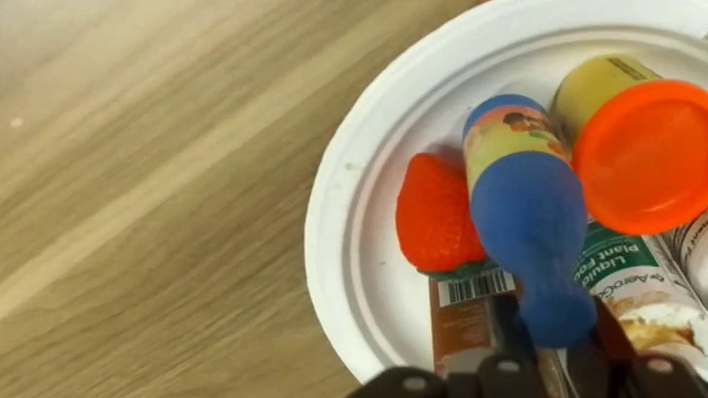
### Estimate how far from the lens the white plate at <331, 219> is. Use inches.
10.1 in

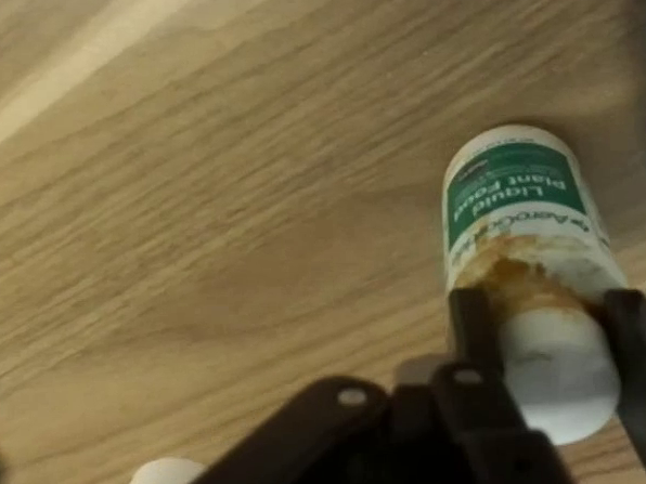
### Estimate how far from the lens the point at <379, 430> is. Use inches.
4.6 in

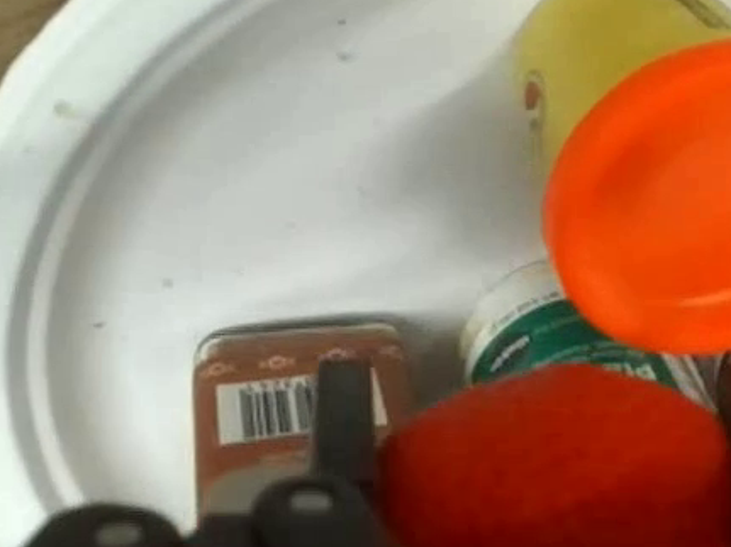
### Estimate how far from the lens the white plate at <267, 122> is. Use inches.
8.8 in

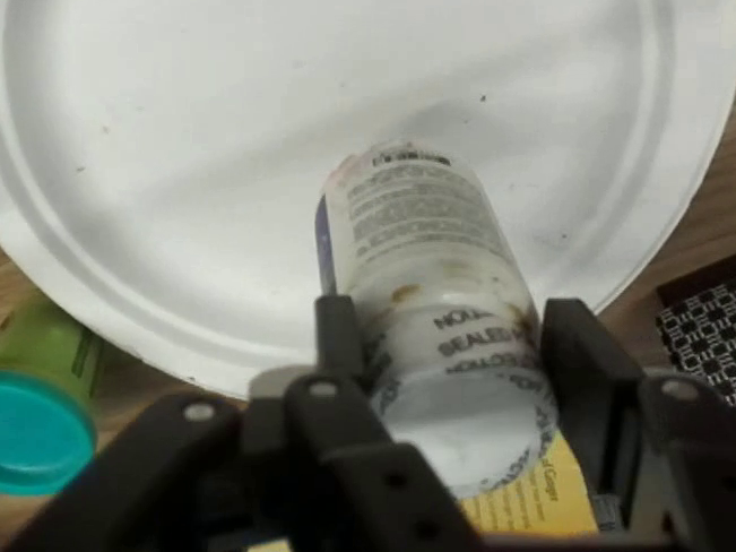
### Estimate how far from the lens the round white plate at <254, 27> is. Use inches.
9.0 in

